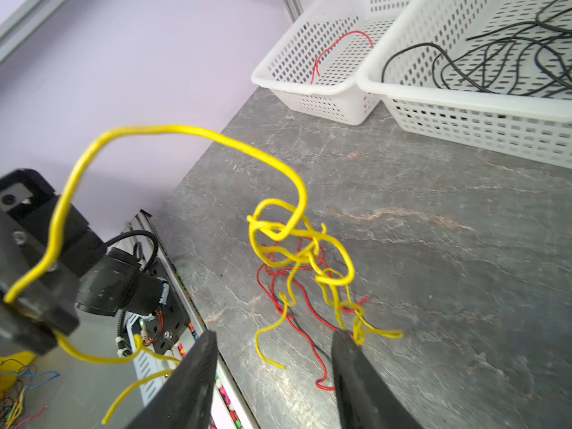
Q: Along the tool's pointing axis, how far past the tip is the back-edge white basket at column 554, row 131? Tell me briefly.
A: 13.9 cm.
Q: If I wanted my jaws lined up with the back-edge white basket at column 554, row 131, how far would I slide sideways? Tell me briefly.
A: Best guess: 23.6 cm right.
Q: in gripper frame, up/down to the back-edge white basket at column 554, row 131? Tell me briefly.
A: Just 4.9 cm up.
